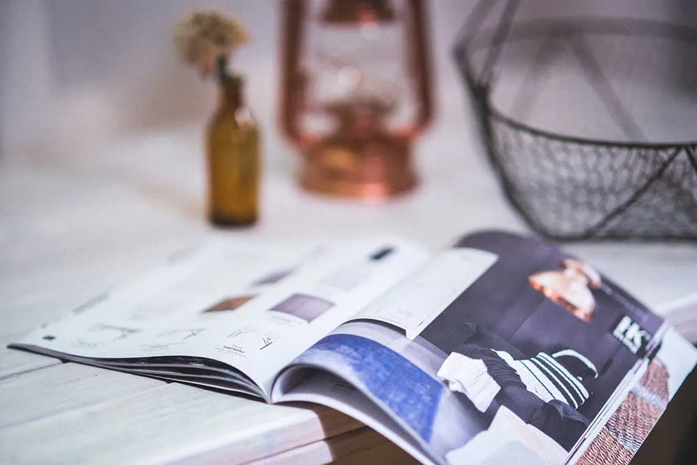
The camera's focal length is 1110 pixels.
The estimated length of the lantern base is 110 millimetres.
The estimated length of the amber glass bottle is 135 millimetres.
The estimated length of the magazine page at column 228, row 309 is 316 millimetres.
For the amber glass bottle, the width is 46 millimetres.
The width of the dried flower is 63 millimetres.
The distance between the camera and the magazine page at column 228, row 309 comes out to 823 millimetres.
